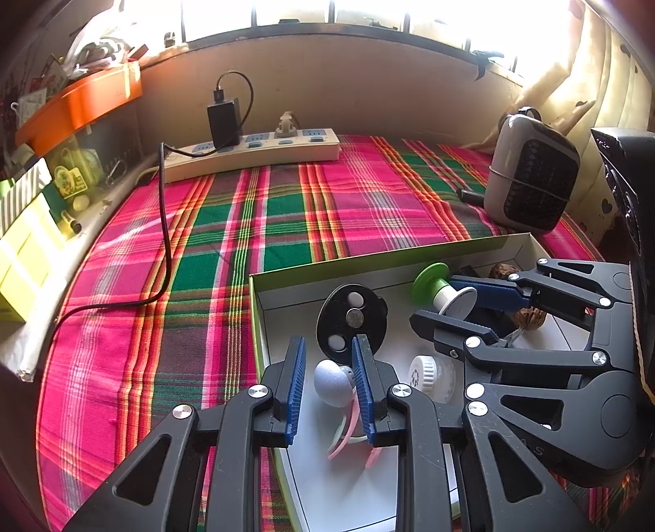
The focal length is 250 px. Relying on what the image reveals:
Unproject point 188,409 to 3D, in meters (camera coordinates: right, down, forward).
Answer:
(-0.044, 0.042, 0.063)

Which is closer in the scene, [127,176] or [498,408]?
[498,408]

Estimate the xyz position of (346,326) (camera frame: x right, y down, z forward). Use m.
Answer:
(0.010, 0.025, 0.131)

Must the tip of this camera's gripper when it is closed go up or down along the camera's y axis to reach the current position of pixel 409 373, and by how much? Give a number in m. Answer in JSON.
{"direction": "down", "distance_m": 0.019}

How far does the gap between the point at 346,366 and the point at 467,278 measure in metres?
0.100

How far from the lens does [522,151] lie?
0.167 meters

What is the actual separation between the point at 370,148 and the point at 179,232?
0.297 meters

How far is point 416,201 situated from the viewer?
254mm

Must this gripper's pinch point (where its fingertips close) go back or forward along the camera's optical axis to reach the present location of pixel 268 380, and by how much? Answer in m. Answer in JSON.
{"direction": "back", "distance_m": 0.044}

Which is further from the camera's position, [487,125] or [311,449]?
[487,125]

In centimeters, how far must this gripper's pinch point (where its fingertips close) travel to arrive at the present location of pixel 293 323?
3.2

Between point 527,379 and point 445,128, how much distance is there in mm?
520

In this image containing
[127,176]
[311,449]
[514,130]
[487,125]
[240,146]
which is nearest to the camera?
[311,449]

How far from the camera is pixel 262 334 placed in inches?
5.11

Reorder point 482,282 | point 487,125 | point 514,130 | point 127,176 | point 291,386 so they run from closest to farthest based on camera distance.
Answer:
point 291,386 → point 482,282 → point 514,130 → point 127,176 → point 487,125

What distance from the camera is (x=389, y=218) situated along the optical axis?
0.759 ft

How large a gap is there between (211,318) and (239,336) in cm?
2.5

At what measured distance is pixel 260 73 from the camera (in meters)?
0.328

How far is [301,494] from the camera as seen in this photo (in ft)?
0.294

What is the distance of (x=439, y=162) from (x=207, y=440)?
427 mm

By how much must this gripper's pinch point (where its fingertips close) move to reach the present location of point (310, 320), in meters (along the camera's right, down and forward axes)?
(-0.010, -0.008, 0.026)

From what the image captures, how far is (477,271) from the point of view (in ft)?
0.606

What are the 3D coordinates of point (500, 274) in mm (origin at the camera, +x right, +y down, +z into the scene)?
(131, -3, 160)

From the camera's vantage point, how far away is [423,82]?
1.146ft

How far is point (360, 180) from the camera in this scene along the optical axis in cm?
27.5

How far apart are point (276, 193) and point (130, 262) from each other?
166mm

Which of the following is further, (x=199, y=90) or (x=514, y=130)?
(x=199, y=90)
